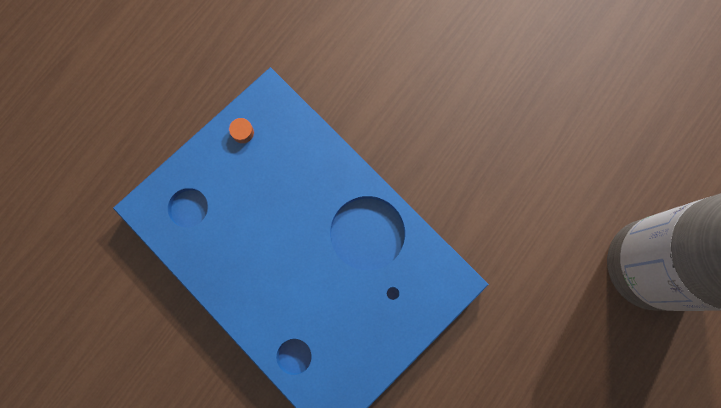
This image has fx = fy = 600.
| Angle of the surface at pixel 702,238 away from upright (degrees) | 24° |
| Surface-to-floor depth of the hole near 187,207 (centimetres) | 0.5 centimetres |
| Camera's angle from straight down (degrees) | 10° |
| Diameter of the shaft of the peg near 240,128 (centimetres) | 1.0 centimetres |
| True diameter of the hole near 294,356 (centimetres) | 1.6 centimetres |
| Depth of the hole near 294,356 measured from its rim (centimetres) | 0.8 centimetres |
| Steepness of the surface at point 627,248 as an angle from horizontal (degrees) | 90° |
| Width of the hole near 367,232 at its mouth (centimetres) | 3.5 centimetres |
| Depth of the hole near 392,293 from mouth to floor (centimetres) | 0.6 centimetres |
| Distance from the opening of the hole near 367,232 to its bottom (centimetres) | 0.6 centimetres |
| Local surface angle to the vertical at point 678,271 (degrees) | 1° |
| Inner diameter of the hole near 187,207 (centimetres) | 1.9 centimetres |
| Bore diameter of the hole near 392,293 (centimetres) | 0.6 centimetres |
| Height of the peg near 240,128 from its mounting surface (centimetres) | 0.6 centimetres |
